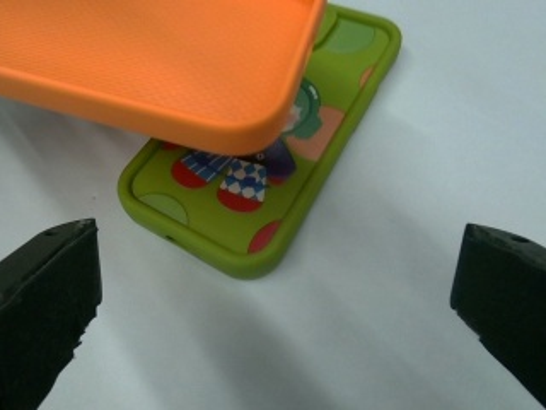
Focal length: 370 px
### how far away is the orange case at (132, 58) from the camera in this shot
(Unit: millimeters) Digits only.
109

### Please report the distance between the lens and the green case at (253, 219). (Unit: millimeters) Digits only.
143

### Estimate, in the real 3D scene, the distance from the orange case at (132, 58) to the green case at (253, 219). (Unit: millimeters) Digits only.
70

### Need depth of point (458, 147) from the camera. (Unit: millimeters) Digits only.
168

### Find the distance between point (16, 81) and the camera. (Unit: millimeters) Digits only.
91

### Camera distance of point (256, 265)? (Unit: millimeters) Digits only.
135

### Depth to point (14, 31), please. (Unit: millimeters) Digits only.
113

